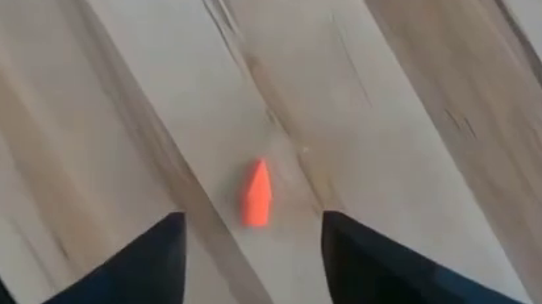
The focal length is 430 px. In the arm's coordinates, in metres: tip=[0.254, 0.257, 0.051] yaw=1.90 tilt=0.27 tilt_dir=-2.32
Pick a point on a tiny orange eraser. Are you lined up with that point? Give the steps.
Tiny orange eraser: at (257, 192)
Spot straight below the gripper: (265, 185)
Error right in the image ≈ -0.003 m
Error up in the image ≈ -0.003 m
Image right, in the arm's axes = (cos(yaw), sin(yaw)) = (cos(1.90), sin(1.90)) = (-0.323, 0.946)
Image up, in the arm's axes = (-sin(yaw), cos(yaw)) = (-0.946, -0.323)
Move = error right × image right + error up × image up = -0.003 × (-0.323, 0.946) + (-0.003) × (-0.946, -0.323) = (0.004, -0.002) m
New position = tip + move = (0.254, 0.257) + (0.004, -0.002) = (0.258, 0.255) m
Distance to move = √(0.004² + (-0.002)²) = 0.004 m
Lined up (within 0.02 m)? 0.004 < 0.02, so yes
